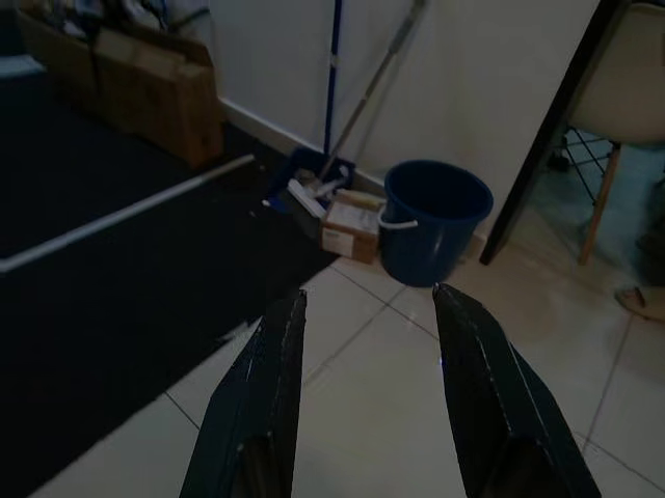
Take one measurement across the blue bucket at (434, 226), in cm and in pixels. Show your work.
Real size ≈ 23.4 cm
Opposite edges: (387, 196), (466, 247)
Size in pixels = √((466 - 387)² + (247 - 196)²) = 94 px
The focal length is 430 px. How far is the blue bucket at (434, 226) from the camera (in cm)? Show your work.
Depth = focal length · real size / size in pixels = 430 · 23.4 / 94 = 107.0 cm
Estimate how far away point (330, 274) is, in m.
1.138
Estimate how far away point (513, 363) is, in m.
0.075
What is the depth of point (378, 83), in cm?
116.8
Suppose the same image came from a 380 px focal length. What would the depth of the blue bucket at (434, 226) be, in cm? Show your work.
Depth = focal length · real size / size in pixels = 380 · 23.4 / 94 = 94.6 cm
